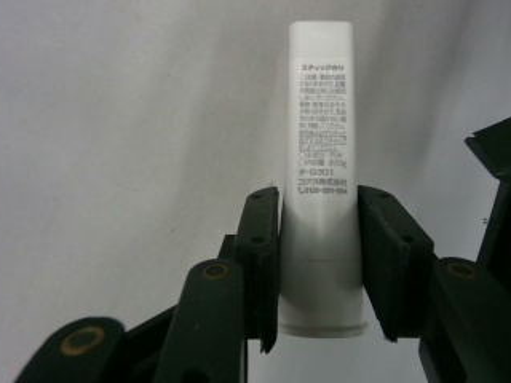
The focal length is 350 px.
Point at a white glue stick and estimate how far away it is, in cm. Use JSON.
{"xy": [320, 280], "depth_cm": 7.7}
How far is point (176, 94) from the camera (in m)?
0.151
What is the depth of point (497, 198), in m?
0.176
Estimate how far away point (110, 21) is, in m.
0.147
